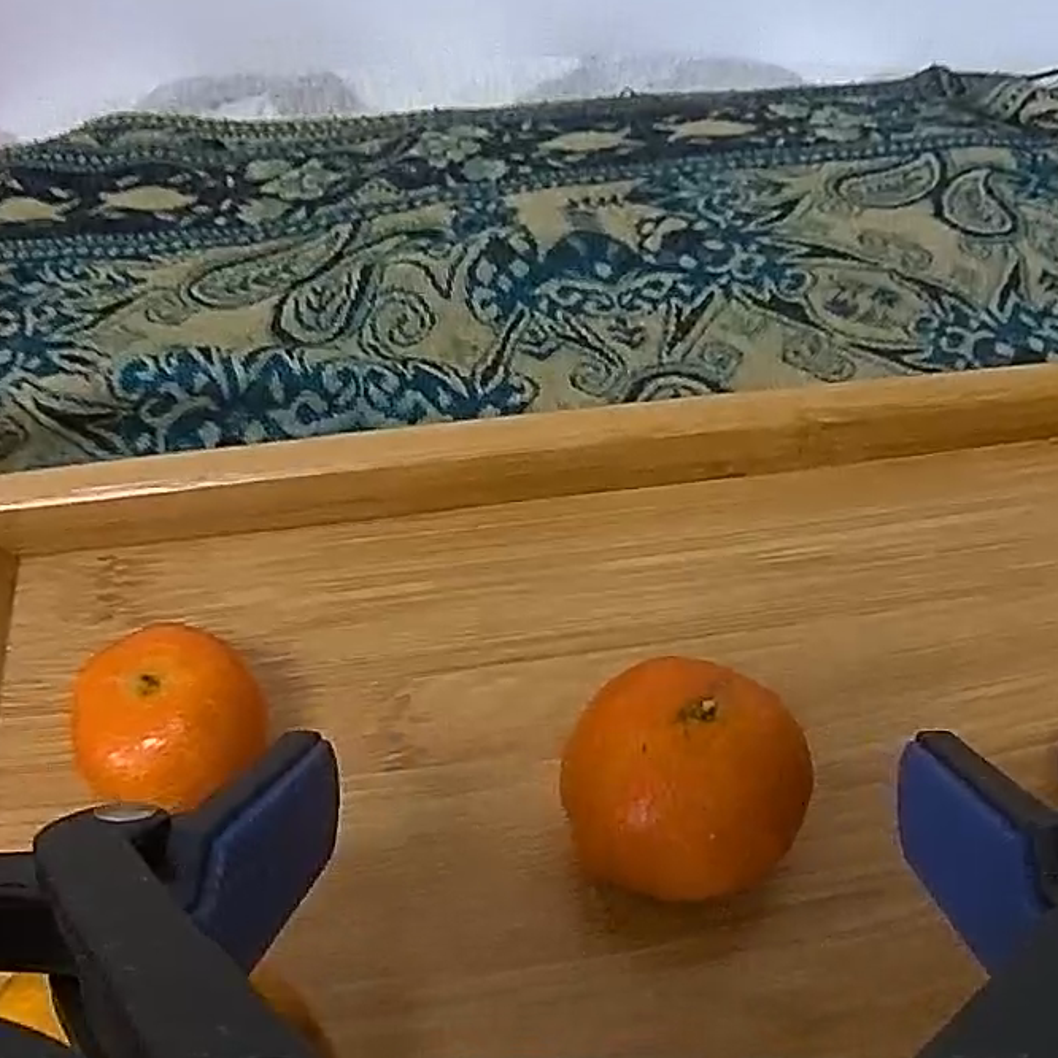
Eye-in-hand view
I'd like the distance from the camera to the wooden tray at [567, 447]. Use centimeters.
approx. 25.8 cm
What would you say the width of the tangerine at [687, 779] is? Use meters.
approx. 0.042 m
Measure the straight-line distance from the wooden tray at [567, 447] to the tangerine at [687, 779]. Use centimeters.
approx. 9.7 cm
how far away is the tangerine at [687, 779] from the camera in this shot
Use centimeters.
approx. 18.0 cm
